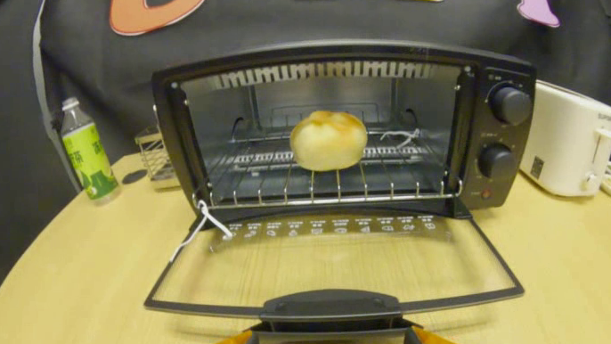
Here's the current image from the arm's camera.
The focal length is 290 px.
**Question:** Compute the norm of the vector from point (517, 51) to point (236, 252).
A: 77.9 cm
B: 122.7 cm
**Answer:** A

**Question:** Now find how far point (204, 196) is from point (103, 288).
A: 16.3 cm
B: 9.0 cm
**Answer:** A

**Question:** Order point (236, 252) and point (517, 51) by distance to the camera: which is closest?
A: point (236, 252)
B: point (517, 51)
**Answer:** A

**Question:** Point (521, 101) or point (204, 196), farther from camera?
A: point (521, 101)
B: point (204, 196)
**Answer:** B

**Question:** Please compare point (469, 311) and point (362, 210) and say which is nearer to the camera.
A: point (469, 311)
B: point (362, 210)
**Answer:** A

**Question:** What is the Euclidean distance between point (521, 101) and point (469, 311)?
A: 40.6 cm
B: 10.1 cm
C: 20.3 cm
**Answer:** C

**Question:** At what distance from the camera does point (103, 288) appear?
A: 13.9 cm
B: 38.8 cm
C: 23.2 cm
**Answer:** C

